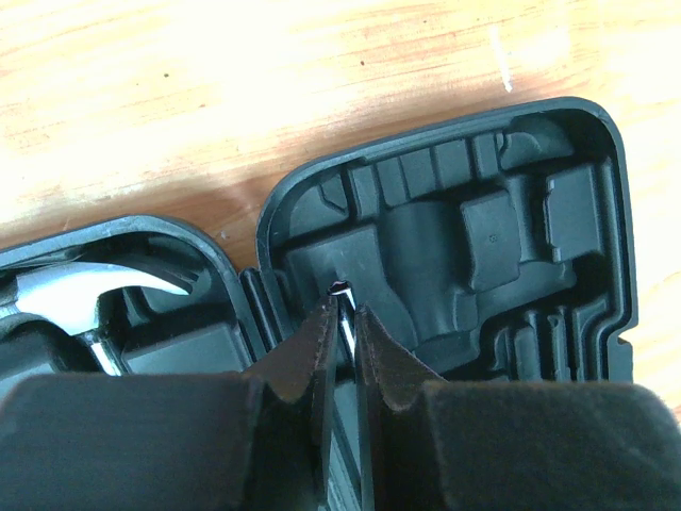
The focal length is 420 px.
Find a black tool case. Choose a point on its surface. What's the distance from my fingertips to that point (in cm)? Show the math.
Where the fingertips would meet: pixel (344, 311), depth ≈ 14.9 cm
Black tool case: pixel (479, 229), depth ≈ 15.9 cm
Forward = object depth - fingertip depth = 15.9 - 14.9 = 1.0 cm
Right of the fingertips ≈ 5.2 cm
Down from the fingertips ≈ -3.0 cm
Straight-line distance = √(forward² + right² + down²) = √(1.0² + 5.2² + (-3.0)²) = 6.1 cm
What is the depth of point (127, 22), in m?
0.136
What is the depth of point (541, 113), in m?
0.146
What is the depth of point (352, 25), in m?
0.152
